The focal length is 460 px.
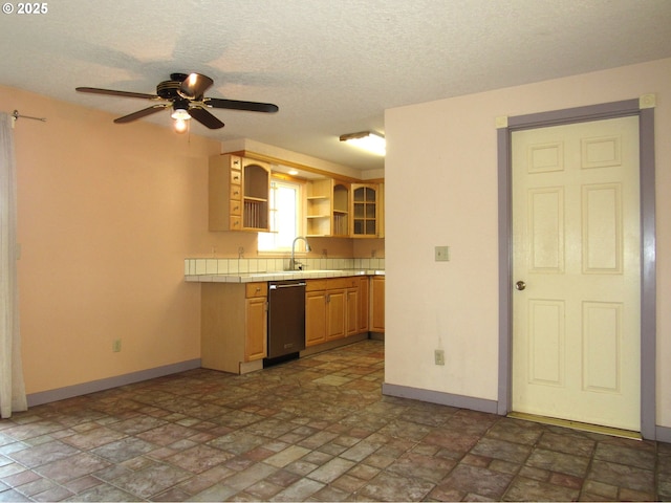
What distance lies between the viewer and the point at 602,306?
125 inches

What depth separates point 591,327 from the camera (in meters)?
3.21

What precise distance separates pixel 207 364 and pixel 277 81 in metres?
2.98

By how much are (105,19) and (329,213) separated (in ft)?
13.7

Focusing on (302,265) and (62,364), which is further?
(302,265)

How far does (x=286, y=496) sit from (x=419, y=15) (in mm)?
2515

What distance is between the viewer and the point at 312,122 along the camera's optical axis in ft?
14.5

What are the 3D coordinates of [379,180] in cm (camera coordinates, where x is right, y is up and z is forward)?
(66, 107, 697)

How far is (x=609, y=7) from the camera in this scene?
2.36 metres

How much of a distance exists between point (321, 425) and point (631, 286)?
2.29 metres

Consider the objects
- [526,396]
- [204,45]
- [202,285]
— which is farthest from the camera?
[202,285]

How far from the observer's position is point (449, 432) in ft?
10.0

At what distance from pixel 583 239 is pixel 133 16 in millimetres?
3150

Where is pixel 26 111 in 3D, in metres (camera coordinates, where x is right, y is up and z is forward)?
(-2.38, 1.08, 3.56)

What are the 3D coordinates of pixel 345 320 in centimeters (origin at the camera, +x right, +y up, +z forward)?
(13, -88, 595)

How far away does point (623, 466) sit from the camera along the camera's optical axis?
2539 millimetres

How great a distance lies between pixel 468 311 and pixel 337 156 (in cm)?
313

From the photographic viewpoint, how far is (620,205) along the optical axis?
10.3ft

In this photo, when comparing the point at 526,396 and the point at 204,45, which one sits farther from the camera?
the point at 526,396

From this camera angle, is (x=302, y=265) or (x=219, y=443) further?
(x=302, y=265)

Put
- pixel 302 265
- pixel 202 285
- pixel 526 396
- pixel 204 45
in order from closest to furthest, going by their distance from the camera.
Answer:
pixel 204 45 → pixel 526 396 → pixel 202 285 → pixel 302 265

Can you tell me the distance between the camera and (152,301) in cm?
448

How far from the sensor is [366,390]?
402 centimetres
